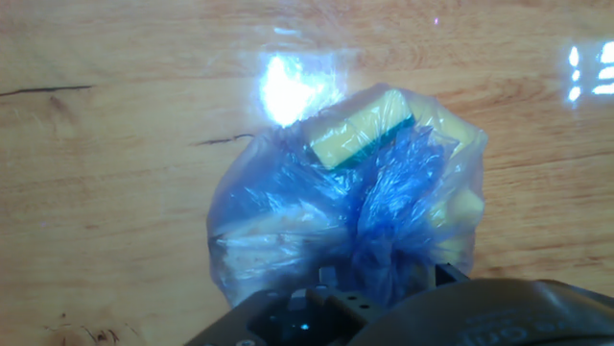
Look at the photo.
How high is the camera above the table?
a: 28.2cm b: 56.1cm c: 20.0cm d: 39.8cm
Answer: d
